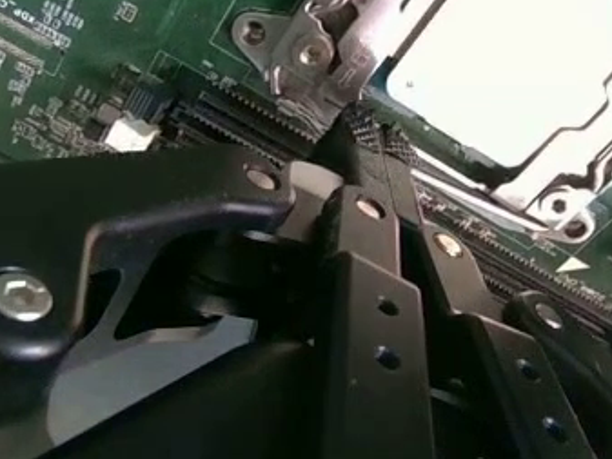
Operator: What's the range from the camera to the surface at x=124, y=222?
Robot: 0.088 m
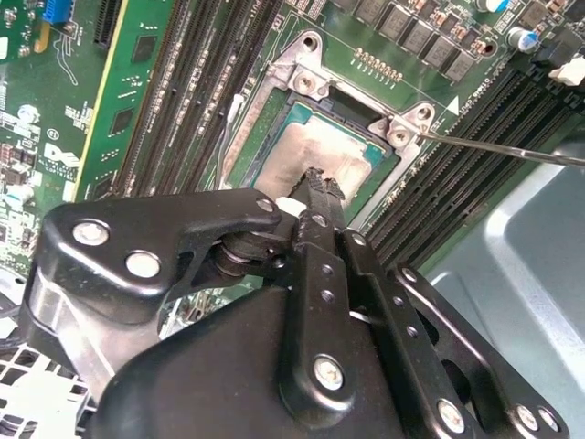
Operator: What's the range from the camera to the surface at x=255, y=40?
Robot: 0.137 m
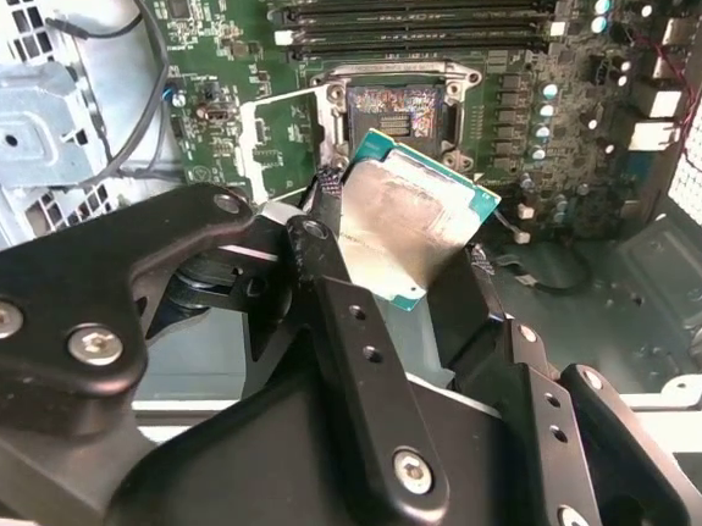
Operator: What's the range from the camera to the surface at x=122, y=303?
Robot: 0.069 m
